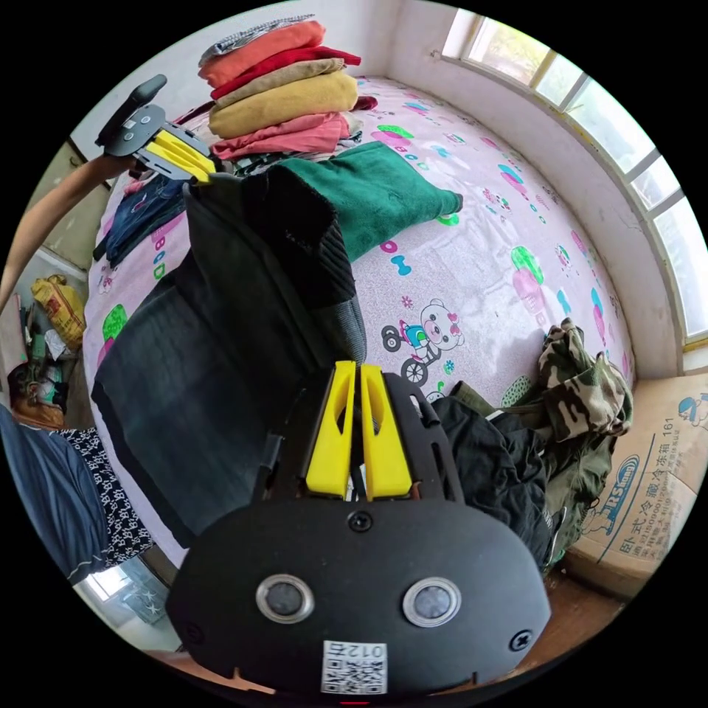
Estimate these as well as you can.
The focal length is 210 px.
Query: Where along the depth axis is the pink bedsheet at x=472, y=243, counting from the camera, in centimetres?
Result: 51.3cm
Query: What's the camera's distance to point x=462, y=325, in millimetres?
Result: 477mm
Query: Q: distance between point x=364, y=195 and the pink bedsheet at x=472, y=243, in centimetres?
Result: 36.7cm
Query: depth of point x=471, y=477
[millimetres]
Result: 371mm
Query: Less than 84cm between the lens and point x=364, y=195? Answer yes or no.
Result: yes
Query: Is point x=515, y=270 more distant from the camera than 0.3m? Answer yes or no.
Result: yes
